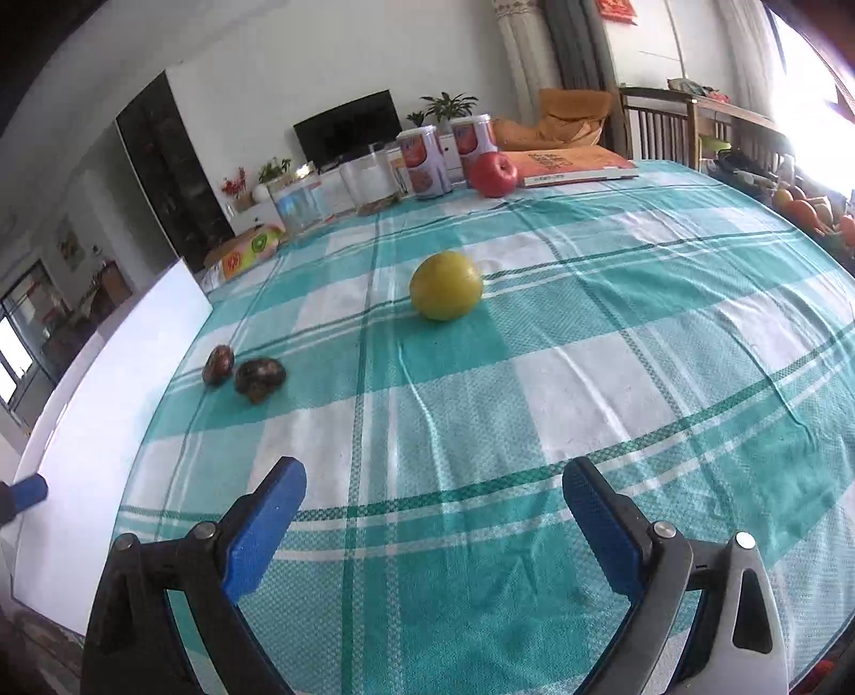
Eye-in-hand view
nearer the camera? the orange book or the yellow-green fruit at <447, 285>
yellow-green fruit
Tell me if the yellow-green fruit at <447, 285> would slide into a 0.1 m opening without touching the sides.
Yep
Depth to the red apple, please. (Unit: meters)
0.384
